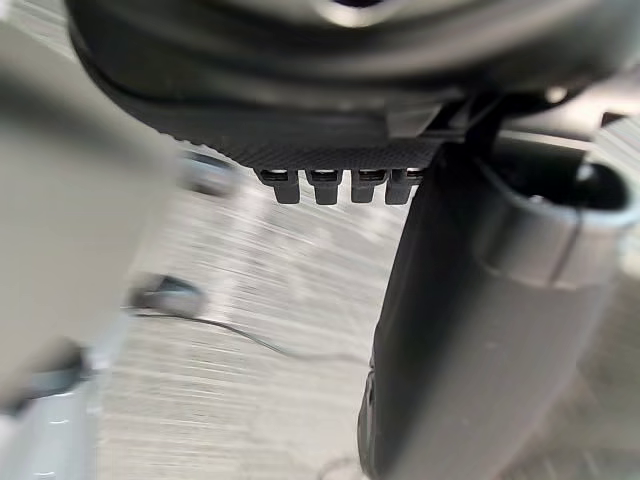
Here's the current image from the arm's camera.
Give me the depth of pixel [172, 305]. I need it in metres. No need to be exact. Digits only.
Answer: 0.61
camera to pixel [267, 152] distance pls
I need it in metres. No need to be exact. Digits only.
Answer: 0.07
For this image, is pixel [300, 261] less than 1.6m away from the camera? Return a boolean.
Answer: true
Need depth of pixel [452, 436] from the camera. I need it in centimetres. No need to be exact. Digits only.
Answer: 6
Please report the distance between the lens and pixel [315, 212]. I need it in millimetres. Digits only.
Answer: 648
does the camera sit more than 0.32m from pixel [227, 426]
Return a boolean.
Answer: true
